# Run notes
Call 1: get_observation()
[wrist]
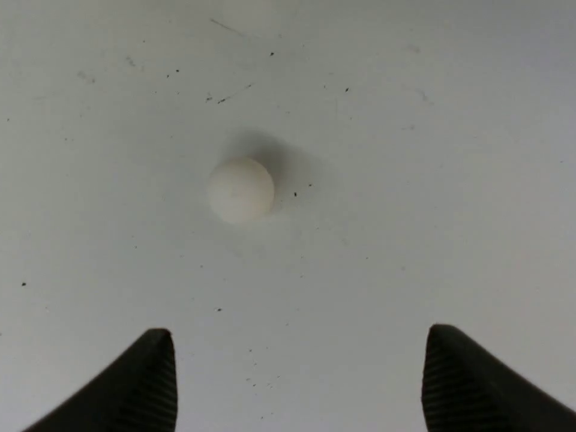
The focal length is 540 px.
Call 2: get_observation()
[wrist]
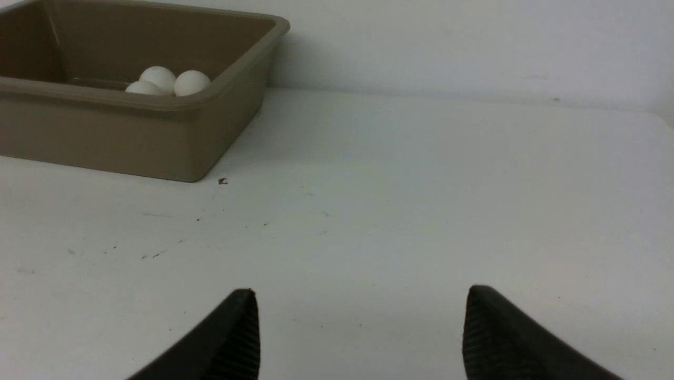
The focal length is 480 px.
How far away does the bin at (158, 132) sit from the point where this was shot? roughly 14.8 inches
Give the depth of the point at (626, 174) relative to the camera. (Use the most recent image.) roughly 17.8 inches
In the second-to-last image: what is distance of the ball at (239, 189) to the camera roughly 13.5 inches
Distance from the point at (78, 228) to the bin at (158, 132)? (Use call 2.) roughly 3.8 inches
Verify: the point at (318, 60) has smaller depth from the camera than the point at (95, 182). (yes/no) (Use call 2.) no
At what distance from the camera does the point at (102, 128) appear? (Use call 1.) roughly 13.6 inches
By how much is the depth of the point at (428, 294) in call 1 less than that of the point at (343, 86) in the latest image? 9.7 inches
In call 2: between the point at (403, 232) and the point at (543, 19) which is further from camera the point at (543, 19)
